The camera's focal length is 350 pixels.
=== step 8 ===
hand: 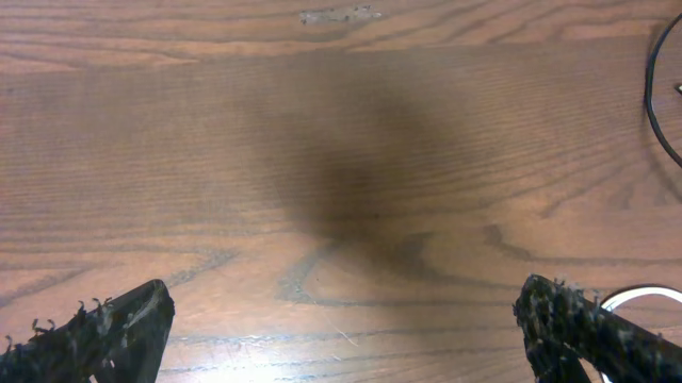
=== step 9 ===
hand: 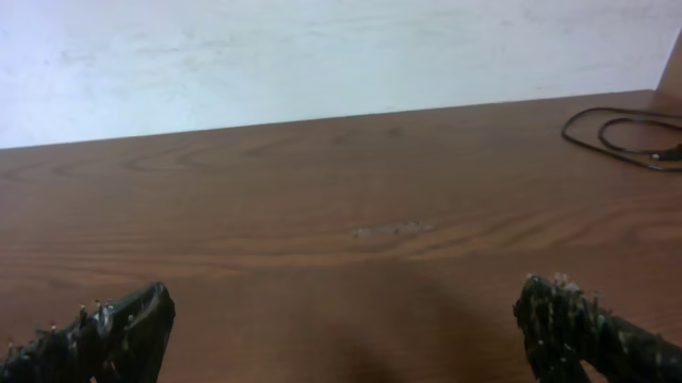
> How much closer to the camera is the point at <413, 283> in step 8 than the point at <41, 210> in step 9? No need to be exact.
174 mm
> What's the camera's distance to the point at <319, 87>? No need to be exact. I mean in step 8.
319 mm
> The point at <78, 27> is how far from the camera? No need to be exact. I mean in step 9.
520 mm
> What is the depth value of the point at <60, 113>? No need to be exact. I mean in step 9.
593 mm
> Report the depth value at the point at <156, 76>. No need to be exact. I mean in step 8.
313 mm
